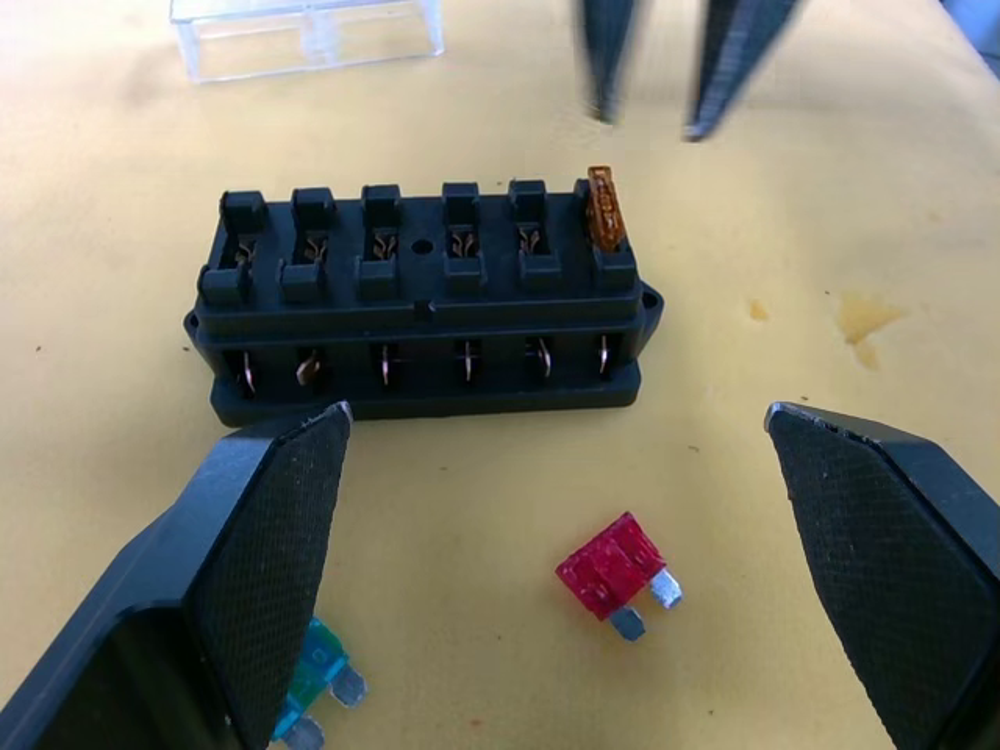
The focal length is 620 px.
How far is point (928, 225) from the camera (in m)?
0.18
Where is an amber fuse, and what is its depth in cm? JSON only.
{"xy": [607, 210], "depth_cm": 13.6}
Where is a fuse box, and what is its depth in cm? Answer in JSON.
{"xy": [424, 307], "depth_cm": 13.2}
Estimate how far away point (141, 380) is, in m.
0.15
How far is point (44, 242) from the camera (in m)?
0.18
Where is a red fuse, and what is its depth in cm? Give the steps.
Location: (619, 566)
Endpoints: (589, 608), (659, 550)
Size in pixels = sqrt((659 - 589)^2 + (608 - 550)^2) = 91 px
Real size ≈ 1.8 cm
Depth = focal length * real size / size in pixels = 620 * 1.8 / 91 = 12.3 cm
